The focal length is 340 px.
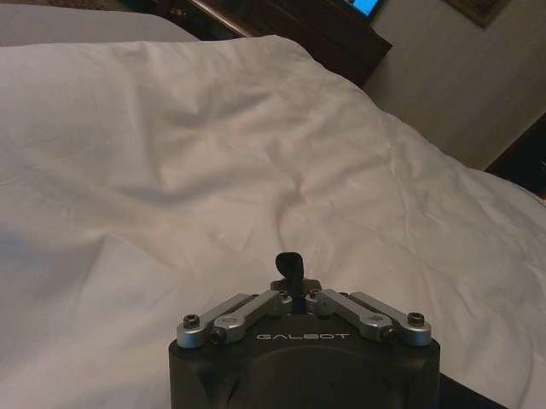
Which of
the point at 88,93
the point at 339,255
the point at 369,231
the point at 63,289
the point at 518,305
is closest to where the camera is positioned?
the point at 63,289

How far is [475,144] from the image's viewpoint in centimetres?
330.7

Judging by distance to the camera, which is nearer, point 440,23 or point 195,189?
point 195,189

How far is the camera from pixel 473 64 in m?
3.006

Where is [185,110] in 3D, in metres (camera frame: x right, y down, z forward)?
(-0.102, -0.113, 0.384)

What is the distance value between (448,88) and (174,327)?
3586mm

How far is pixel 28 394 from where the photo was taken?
14.1cm

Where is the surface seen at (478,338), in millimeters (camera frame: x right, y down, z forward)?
(222, 142, 366)

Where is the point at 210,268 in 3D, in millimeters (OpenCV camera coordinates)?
(-46, 43, 241)

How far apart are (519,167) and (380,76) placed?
1543 mm

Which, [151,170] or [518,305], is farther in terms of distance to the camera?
[518,305]

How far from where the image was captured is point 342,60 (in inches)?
107.30

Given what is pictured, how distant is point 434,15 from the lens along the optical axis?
2.891 metres

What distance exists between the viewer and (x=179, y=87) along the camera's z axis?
40.3 centimetres

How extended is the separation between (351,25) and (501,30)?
53.65 inches

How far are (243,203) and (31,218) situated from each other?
0.571 ft

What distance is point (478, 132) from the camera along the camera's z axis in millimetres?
3251

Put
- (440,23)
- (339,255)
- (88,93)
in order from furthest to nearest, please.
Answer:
(440,23), (339,255), (88,93)

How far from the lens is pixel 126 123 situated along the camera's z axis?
283 millimetres

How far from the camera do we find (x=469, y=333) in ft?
1.194

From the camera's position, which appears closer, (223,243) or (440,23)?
(223,243)

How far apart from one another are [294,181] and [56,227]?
0.912 ft

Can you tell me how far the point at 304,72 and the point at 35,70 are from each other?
0.956 metres
